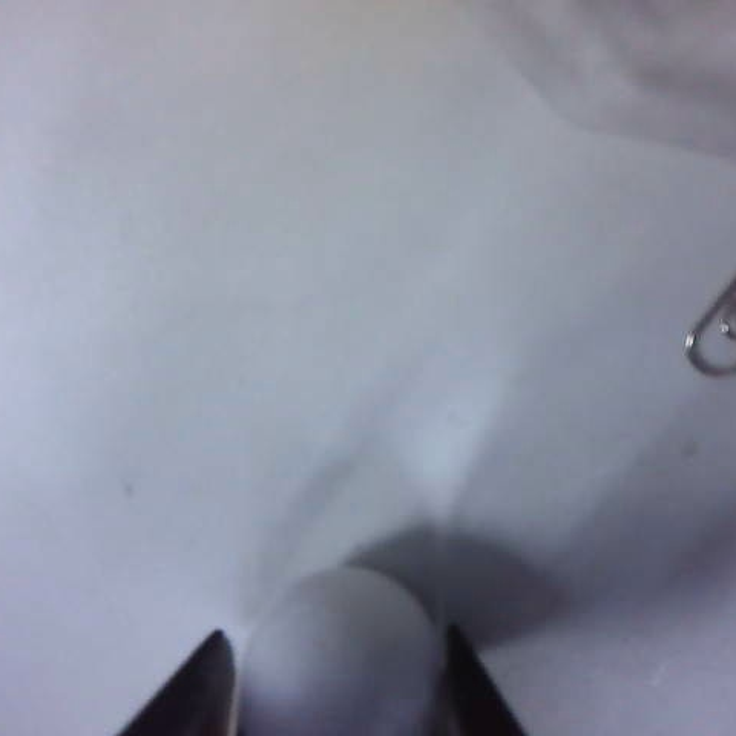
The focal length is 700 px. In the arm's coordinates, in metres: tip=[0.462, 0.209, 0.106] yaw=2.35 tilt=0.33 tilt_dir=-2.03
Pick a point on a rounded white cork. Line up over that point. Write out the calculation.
Rounded white cork: pixel (345, 652)
Where the gripper would land: (342, 637)
Gap right in the picture ≈ 0.002 m
Gap up in the picture ≈ 0.005 m (measured in the arm's xy plane; from this camera angle, the point appears below the landing spot)
Picture right, in the arm's axes = (cos(yaw), sin(yaw)) = (cos(2.35), sin(2.35)) = (-0.703, 0.711)
Picture up, in the arm's axes = (-sin(yaw), cos(yaw)) = (-0.711, -0.703)
Move = gap right × picture right + gap up × picture up = 0.002 × (-0.703, 0.711) + 0.005 × (-0.711, -0.703) = (-0.005, -0.002) m
Target = tip + move = (0.462, 0.209) + (-0.005, -0.002) = (0.457, 0.207) m
Distance to move = √((-0.005)² + (-0.002)²) = 0.005 m
Lined up already (within 0.02 m)? 0.005 < 0.02, so yes
